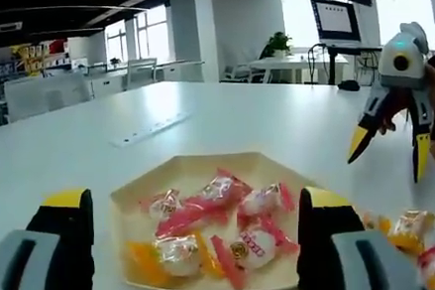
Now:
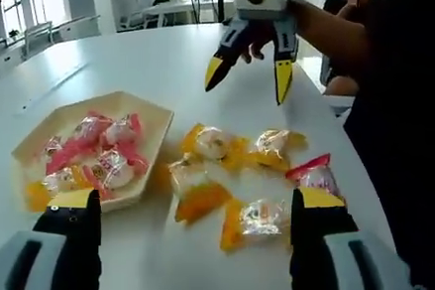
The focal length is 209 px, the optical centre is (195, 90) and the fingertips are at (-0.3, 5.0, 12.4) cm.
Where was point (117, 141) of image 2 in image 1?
[260, 213]
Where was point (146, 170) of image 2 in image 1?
[292, 252]
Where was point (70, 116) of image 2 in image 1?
[190, 168]
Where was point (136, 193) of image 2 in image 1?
[290, 284]
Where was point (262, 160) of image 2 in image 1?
[401, 243]
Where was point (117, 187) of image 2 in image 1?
[254, 268]
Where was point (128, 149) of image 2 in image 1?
[272, 225]
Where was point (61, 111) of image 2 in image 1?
[181, 160]
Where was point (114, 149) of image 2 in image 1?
[258, 224]
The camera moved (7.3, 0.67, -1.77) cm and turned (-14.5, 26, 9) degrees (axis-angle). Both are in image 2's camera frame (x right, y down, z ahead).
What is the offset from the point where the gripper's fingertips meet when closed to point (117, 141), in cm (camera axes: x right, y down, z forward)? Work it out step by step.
In image 1: (260, 213)
Lens distortion: too large to triangulate
Depth by eye ~ 20.4 cm
Right of the camera ~ -8.2 cm
Down from the camera ~ 5.4 cm
From the fingertips = (right, down, depth) - fingertips = (-8.2, 5.4, 20.4) - (-0.3, 5.0, 12.4) = (-7.9, 0.4, 8.0) cm
Between the fingers? no
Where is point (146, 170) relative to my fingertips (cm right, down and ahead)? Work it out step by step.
In image 1: (292, 252)
Lens distortion: too large to triangulate
Depth by eye ~ 18.5 cm
Right of the camera ~ -4.7 cm
Down from the camera ~ 7.6 cm
From the fingertips = (right, down, depth) - fingertips = (-4.7, 7.6, 18.5) - (-0.3, 5.0, 12.4) = (-4.4, 2.6, 6.1) cm
Between the fingers? no
